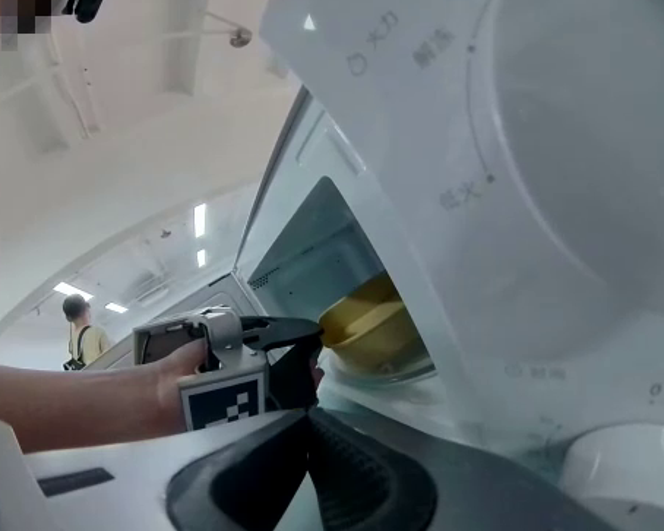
Depth comparison between the point at 215,126 and the point at 464,410: which is farther?
the point at 215,126
Estimate the distance from the camera to the point at 179,177. Roughly is fine.
189cm
Find the distance between the point at 432,247 and the point at 179,177. Roughly is fine.
254cm
How far is the point at 464,410 to the point at 215,126? Roughly is fine.
308cm
what is distance of the point at 307,503 to the camera
Roughly is fine.
14cm
Could you tell me how far apart the point at 405,302 and the point at 307,503 really are? Roughly is fine.
22cm
